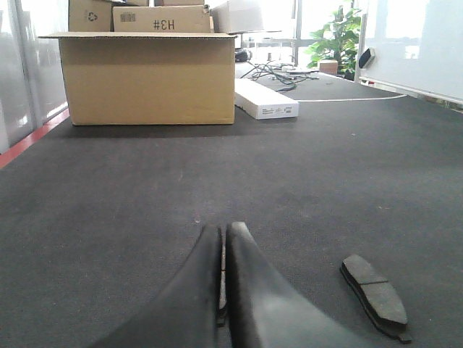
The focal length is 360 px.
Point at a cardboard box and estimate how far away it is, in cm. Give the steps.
Location: (126, 77)
Opposite edges: (64, 78), (234, 78)
Size in pixels = 234 - 64 = 170 px
Actual size ~ 45.0 cm
Distance = focal length * actual size / size in pixels = 360 * 45.0 / 170 = 95.3 cm
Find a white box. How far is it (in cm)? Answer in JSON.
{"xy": [259, 101], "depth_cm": 112.1}
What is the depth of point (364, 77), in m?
1.819
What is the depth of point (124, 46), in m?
0.928
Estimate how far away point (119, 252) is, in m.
0.439
